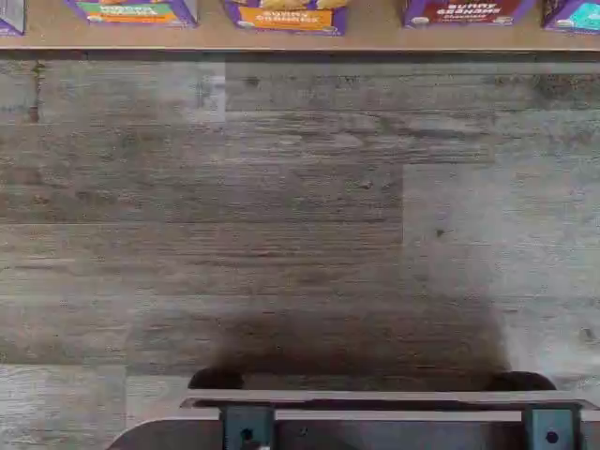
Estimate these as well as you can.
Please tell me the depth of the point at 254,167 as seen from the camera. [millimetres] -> 794 millimetres
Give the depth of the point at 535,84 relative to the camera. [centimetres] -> 78.3 centimetres
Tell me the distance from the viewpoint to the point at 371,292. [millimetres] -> 791 millimetres
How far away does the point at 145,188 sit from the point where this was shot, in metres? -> 0.799 metres
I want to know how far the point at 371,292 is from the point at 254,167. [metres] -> 0.240 metres
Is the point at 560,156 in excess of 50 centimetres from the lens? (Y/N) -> Y
